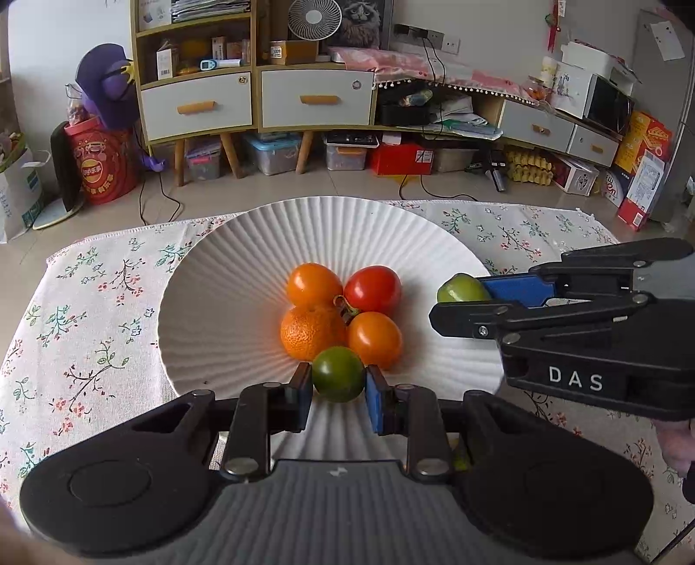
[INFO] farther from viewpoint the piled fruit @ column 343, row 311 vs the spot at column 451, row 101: The spot at column 451, row 101.
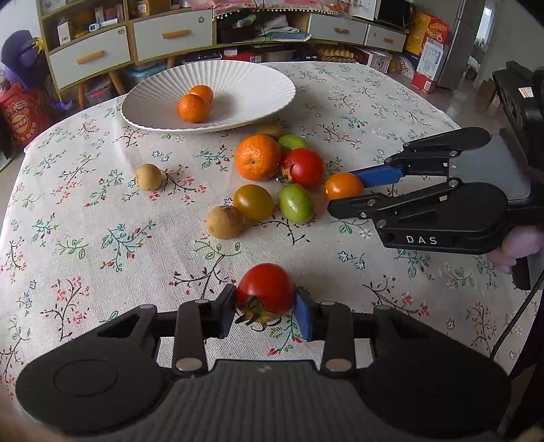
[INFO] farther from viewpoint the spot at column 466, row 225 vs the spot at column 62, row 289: The spot at column 62, row 289.
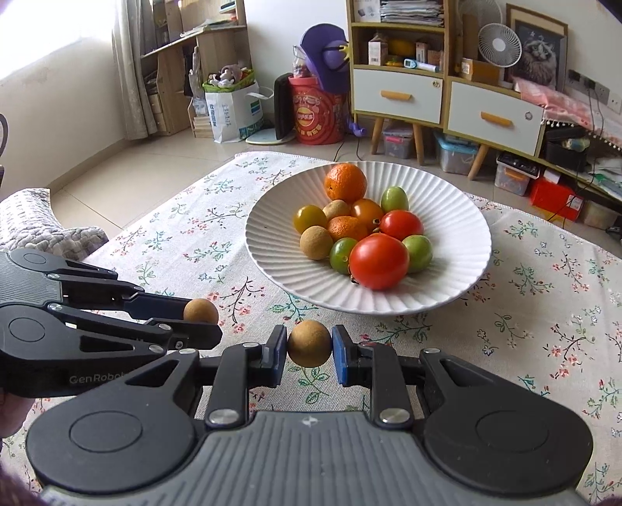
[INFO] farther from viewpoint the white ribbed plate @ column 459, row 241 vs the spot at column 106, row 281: The white ribbed plate @ column 459, row 241.
